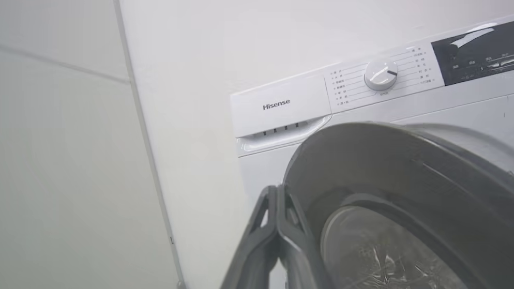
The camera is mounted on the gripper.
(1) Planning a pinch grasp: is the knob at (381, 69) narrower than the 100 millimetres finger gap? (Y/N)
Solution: Y.
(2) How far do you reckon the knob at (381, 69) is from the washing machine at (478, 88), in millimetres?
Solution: About 165 millimetres.
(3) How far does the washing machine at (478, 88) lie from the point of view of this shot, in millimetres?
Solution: Its depth is about 420 millimetres.
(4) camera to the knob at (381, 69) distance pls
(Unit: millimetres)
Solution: 457 millimetres from the camera.
